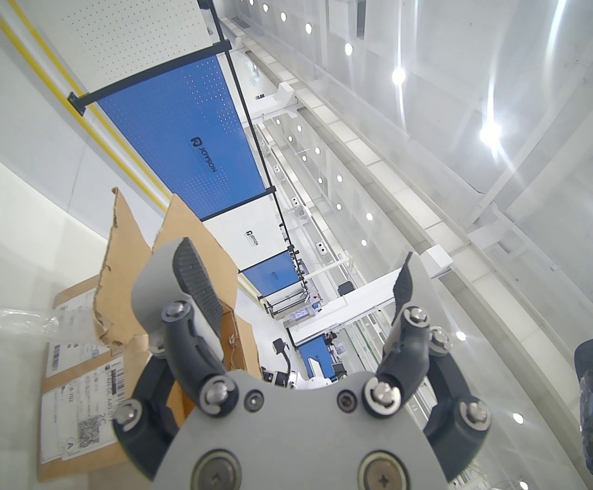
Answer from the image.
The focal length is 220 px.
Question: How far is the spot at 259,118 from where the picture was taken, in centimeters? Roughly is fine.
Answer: 979 centimeters

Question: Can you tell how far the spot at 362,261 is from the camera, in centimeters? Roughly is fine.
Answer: 966 centimeters

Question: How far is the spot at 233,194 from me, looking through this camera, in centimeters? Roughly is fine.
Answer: 261 centimeters

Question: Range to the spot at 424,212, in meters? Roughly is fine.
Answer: 7.79 meters

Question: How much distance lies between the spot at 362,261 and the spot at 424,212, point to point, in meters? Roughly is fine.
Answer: 3.17 meters

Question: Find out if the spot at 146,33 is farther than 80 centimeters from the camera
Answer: Yes

